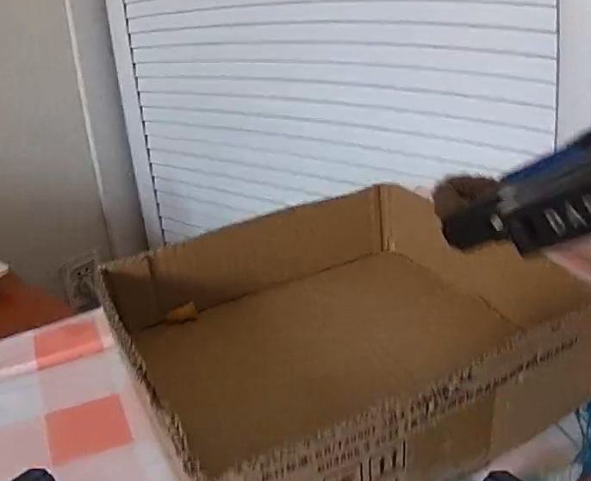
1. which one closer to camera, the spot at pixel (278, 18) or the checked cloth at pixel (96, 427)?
the checked cloth at pixel (96, 427)
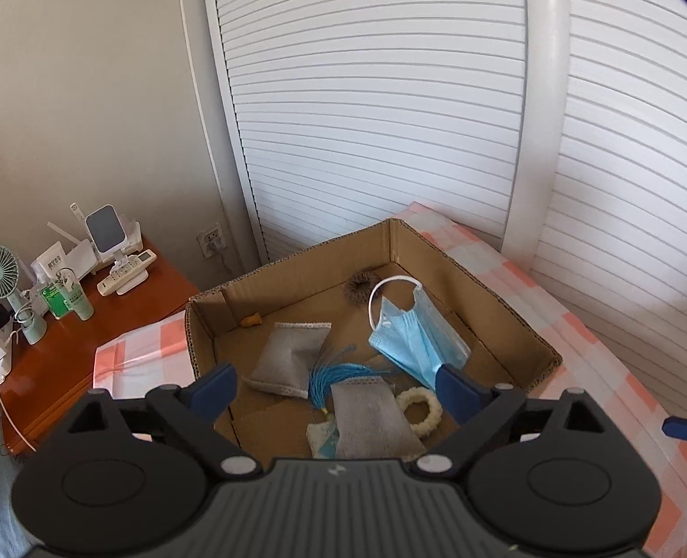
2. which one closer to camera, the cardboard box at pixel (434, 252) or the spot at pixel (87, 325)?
the cardboard box at pixel (434, 252)
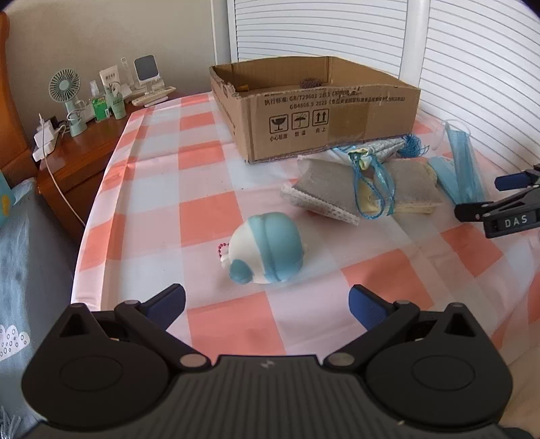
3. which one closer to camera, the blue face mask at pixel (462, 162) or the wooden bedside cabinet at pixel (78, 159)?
the blue face mask
